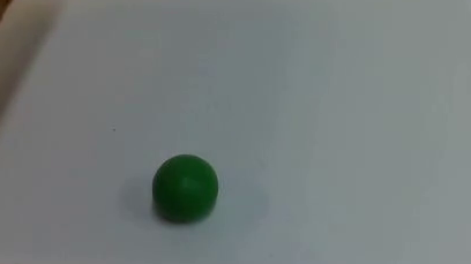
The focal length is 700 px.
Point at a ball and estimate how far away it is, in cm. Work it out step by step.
Location: (185, 188)
Edges: (185, 155), (185, 223)
Span in pixels = 223 - 155 = 68 px
Physical span: about 4.5 cm
Distance = focal length * physical span / span in pixels = 700 * 4.5 / 68 = 46.3 cm
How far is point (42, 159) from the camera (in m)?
0.51
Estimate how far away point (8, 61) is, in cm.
58.4
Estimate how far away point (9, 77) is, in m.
0.57
